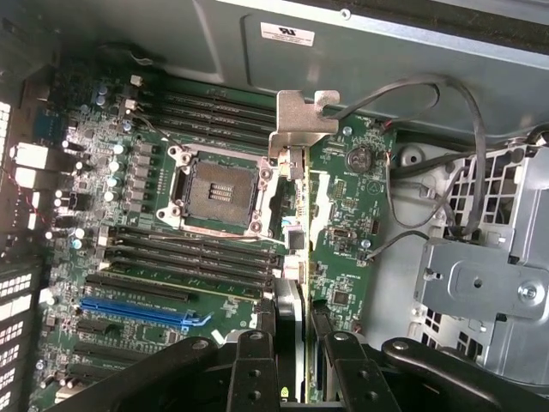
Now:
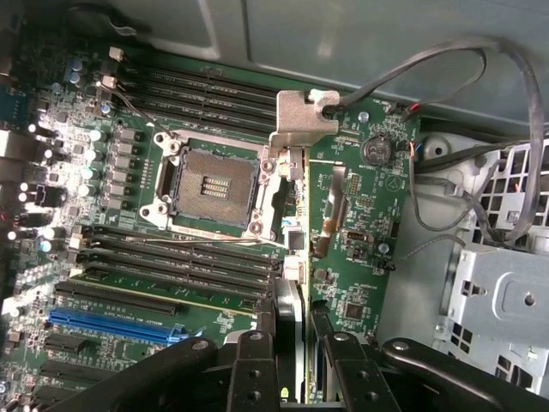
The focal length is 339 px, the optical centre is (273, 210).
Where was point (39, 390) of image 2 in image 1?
[71, 367]
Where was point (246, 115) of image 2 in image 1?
[247, 130]
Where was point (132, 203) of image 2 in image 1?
[150, 207]
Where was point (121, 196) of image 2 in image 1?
[140, 200]
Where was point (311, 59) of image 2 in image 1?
[302, 83]
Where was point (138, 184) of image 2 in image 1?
[155, 191]
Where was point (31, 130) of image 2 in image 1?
[64, 146]
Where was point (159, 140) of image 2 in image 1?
[173, 152]
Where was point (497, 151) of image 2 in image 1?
[463, 159]
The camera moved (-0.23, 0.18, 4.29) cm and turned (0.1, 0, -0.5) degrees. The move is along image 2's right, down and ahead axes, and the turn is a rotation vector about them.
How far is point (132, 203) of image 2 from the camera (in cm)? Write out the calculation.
In image 1: (150, 207)
Lens distortion: small
Without the rotation = (150, 207) rotated by (-0.1, 0, 0.5) degrees = (150, 207)
Disparity in x = 150 - 132 = 18 px
Pixels from centre = 150 - 273 = -123 px
Depth = (focal length * move right - pixels from centre * move ahead) / disparity = (339 * (-0.23) - (-123) * 4.29) / 18 = (-77.97 - (-527.67)) / 18 = 449.7 / 18 = 25.0 cm
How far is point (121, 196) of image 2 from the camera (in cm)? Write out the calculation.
In image 1: (140, 200)
Lens distortion: small
Without the rotation = (140, 200) rotated by (-0.1, 0, 0.5) degrees = (140, 199)
Disparity in x = 140 - 121 = 19 px
Pixels from centre = 140 - 273 = -133 px
Depth = (focal length * move right - pixels from centre * move ahead) / disparity = (339 * (-0.23) - (-133) * 4.29) / 19 = (-77.97 - (-570.57)) / 19 = 492.6 / 19 = 25.9 cm
